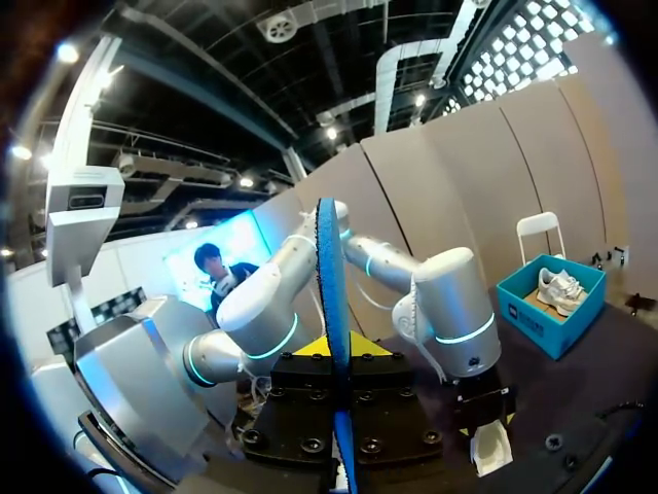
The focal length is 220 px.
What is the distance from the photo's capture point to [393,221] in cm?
163.5

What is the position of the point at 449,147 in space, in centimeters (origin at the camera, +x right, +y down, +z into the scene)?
(92.6, -91.9, 156.4)

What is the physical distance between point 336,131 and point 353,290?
479.6 centimetres

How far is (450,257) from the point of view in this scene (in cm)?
26.4

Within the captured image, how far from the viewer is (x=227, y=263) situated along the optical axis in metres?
1.71

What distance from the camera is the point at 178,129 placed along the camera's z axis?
2.76m

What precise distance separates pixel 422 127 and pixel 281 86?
357.3 cm

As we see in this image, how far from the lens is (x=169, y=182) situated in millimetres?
3393

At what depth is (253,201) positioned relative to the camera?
19.067 feet

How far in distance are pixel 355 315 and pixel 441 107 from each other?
5.98 meters

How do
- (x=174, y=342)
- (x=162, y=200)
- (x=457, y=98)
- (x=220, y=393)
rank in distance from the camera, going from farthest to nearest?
(x=457, y=98) → (x=162, y=200) → (x=220, y=393) → (x=174, y=342)

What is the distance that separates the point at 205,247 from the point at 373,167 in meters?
1.50

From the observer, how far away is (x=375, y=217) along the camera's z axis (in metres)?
1.68

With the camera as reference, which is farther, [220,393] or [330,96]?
[330,96]

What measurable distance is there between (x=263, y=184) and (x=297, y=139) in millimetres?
1642

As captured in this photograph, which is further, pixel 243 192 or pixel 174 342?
pixel 243 192

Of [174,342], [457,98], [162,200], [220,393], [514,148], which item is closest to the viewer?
[174,342]

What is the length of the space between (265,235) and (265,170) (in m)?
4.25

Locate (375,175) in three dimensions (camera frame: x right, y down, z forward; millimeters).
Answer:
(248, -599, 1585)

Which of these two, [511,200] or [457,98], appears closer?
[511,200]

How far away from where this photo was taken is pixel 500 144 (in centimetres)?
137.2

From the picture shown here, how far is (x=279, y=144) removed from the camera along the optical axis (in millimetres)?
4776

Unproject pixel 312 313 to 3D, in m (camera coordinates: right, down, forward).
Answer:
(-0.311, 0.594, 2.066)
